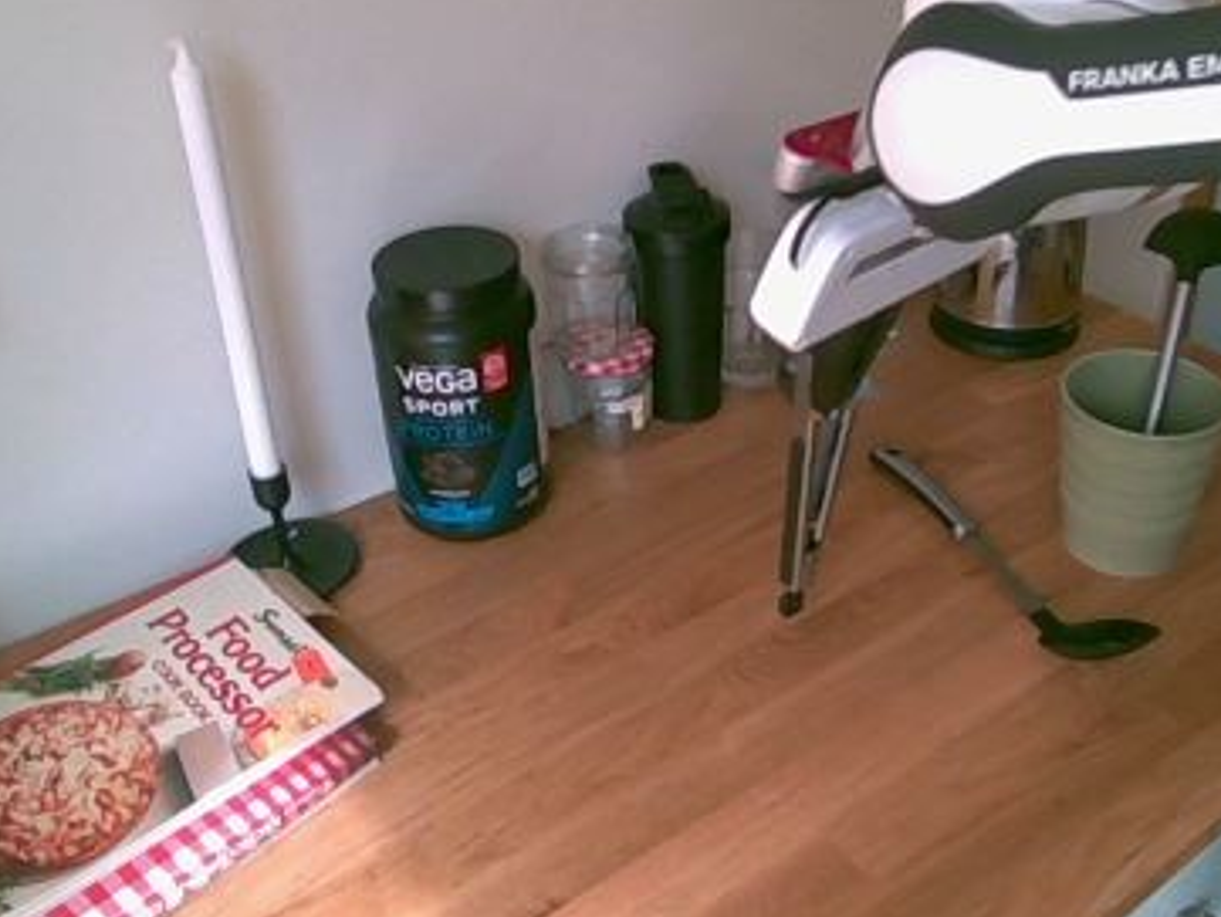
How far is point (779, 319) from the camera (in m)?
0.711
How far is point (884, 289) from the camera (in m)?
0.752
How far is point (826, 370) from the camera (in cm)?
82.0
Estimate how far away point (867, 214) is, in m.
0.703
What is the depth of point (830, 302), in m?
0.713
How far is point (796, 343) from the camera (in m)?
0.716
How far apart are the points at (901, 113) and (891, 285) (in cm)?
20.2
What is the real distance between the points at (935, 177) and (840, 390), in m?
0.277
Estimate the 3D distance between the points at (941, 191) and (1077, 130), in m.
0.064
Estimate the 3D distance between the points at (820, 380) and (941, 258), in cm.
10.8
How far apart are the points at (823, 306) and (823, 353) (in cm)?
11.0
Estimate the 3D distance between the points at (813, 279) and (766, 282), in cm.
3.1
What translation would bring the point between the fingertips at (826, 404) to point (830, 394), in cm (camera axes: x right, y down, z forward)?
0.0, -0.7, -1.9
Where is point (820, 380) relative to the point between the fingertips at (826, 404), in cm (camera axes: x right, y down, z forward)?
-0.6, -1.5, -1.8
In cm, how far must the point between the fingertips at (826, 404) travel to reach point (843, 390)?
2.8
